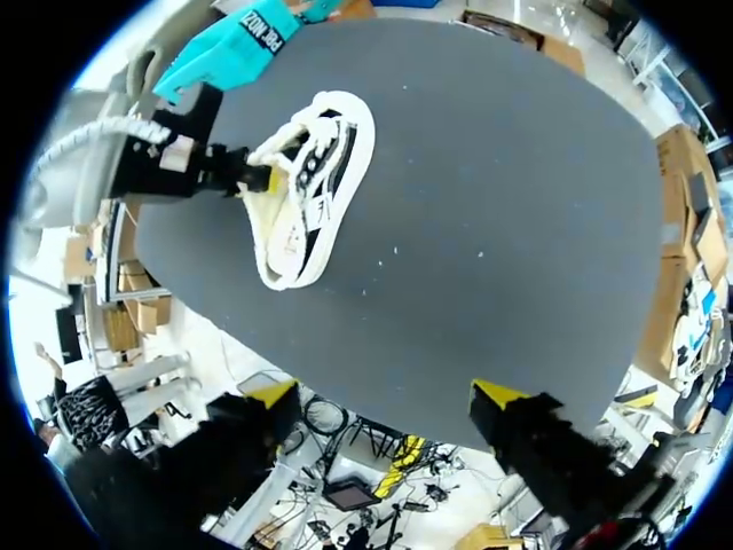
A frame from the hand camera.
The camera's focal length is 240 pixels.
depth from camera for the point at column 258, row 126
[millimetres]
About 297 millimeters.
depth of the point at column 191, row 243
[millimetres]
About 340 millimeters.
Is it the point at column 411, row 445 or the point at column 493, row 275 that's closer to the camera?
The point at column 493, row 275.
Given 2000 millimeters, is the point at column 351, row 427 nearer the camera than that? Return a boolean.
True
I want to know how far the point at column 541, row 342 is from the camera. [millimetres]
About 244 millimeters.
